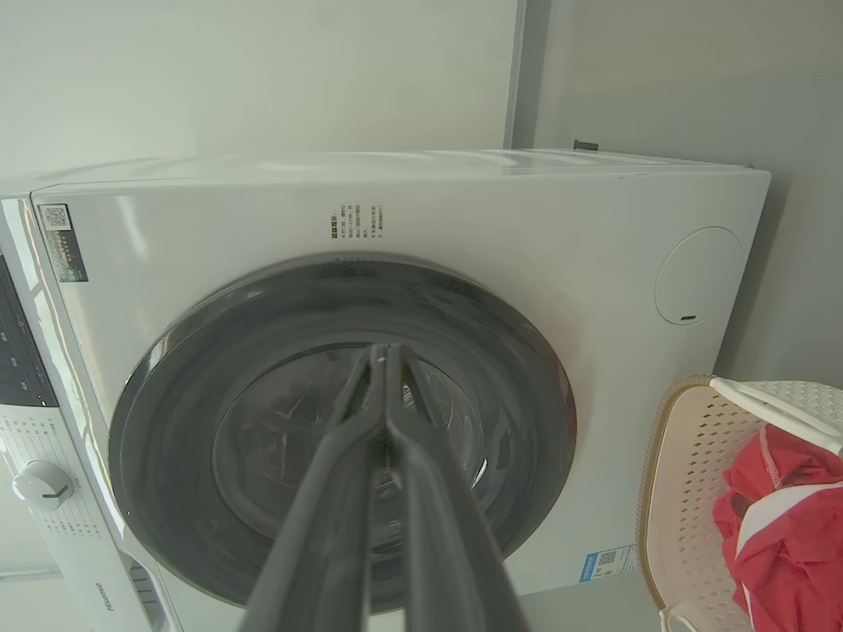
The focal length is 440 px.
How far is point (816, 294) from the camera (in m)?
0.426
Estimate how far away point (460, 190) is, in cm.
40.5
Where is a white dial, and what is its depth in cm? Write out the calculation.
Location: (44, 488)
Edges: (24, 467), (61, 504)
Size in pixels = √((61 - 24)² + (504 - 467)²) = 52 px
True size ≈ 5.8 cm
Distance from the camera = focal length × true size / size in pixels = 440 × 5.8 / 52 = 49.1 cm
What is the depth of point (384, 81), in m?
0.890
